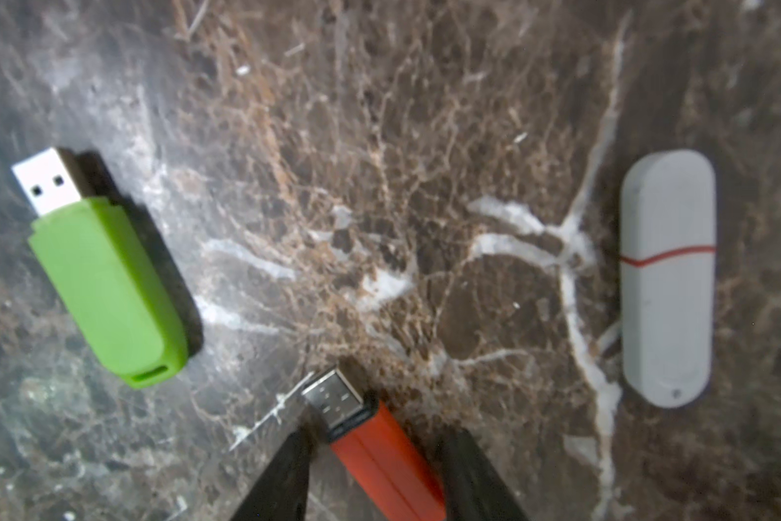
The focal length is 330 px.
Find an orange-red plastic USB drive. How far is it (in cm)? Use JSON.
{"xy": [371, 444], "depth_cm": 8.8}
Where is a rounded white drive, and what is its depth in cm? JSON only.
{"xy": [669, 191], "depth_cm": 7.3}
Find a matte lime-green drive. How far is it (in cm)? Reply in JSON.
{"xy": [85, 243], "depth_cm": 7.5}
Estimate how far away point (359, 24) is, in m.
0.07
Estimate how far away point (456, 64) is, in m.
0.07
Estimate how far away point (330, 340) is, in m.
0.09
